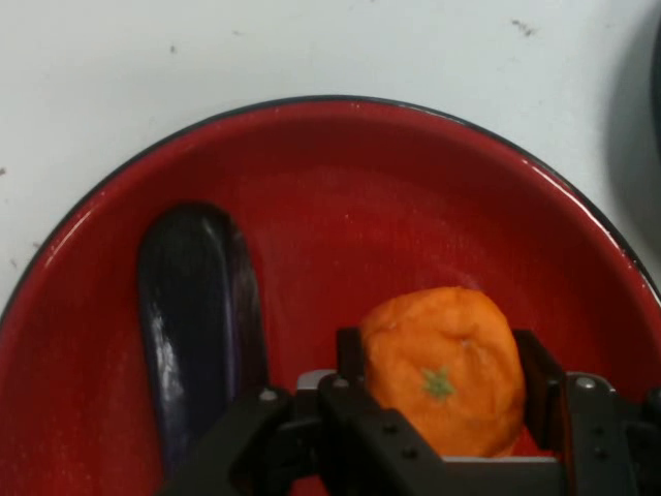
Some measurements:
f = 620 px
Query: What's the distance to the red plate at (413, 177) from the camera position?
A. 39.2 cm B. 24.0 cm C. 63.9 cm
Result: B
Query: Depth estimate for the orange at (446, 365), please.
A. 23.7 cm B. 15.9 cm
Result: B
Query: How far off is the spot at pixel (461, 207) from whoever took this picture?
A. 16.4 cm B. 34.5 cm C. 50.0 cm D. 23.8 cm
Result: D
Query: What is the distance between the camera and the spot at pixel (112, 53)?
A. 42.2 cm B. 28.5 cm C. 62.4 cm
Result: B
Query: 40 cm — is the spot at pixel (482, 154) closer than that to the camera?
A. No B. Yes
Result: B
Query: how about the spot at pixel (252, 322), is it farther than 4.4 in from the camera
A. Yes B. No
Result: A
